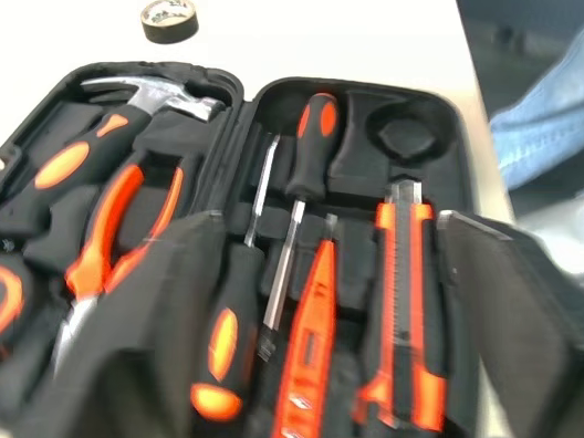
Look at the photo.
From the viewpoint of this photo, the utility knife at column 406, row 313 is 0.210 meters away.
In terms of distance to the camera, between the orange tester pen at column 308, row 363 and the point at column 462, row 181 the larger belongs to the point at column 462, row 181.
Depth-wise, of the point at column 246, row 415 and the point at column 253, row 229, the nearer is the point at column 246, row 415.
